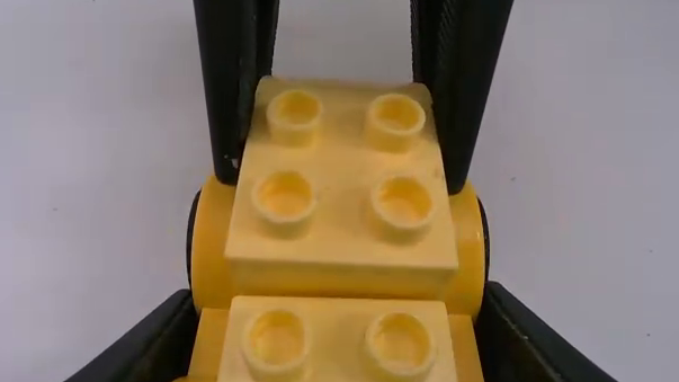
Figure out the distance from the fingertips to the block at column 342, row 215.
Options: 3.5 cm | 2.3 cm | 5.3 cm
3.5 cm
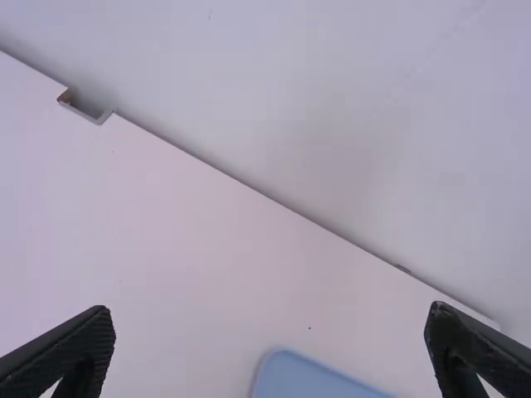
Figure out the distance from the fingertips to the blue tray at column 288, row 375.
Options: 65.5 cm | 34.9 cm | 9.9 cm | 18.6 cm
34.9 cm
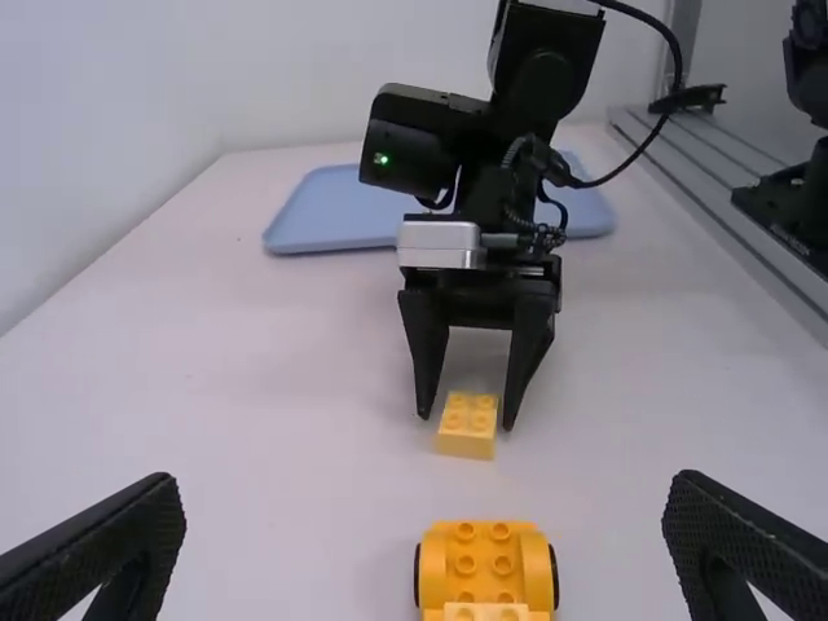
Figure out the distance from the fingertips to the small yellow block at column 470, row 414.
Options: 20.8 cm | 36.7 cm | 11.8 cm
20.8 cm
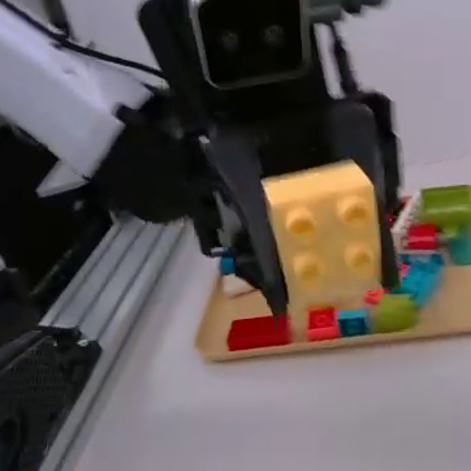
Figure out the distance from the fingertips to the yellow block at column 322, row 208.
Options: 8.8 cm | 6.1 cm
6.1 cm
